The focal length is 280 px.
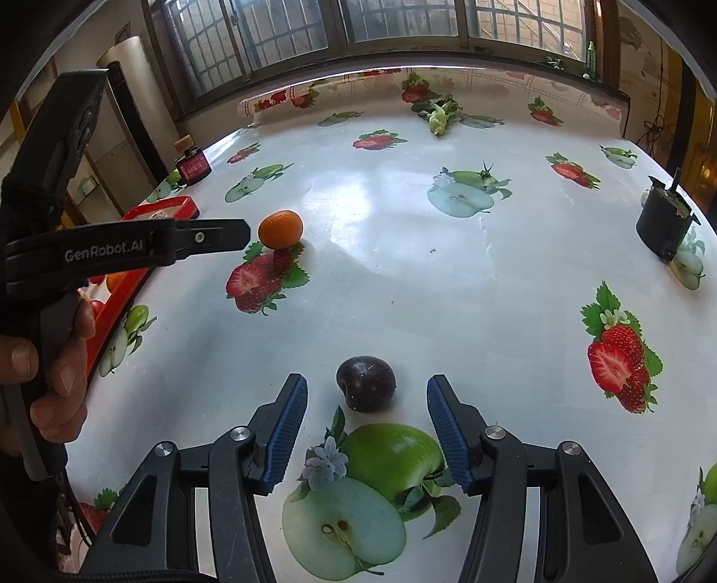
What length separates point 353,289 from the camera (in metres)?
0.179

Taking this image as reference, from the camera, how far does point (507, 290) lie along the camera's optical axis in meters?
0.159

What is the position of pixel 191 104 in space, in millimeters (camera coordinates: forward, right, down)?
(1325, -1312, -1534)

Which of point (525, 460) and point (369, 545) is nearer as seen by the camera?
point (525, 460)

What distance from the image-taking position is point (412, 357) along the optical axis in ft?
0.476

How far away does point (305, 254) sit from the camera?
207mm

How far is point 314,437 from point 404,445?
0.147 feet

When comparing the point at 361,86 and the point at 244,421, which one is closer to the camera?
the point at 244,421

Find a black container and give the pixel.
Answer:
[663, 222]

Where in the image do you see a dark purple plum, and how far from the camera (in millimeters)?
(366, 382), 119 millimeters

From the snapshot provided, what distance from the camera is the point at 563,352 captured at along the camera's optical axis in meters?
0.127

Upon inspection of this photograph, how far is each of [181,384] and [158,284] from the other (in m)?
0.137

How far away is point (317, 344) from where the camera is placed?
15.9 centimetres

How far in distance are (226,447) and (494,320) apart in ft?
0.478

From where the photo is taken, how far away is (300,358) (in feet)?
0.509

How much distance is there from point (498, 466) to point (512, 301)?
0.117 meters

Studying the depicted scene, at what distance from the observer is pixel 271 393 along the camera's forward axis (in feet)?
0.474

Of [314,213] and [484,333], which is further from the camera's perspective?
[314,213]

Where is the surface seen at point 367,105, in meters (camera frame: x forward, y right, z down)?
(0.463, 0.004, -0.426)
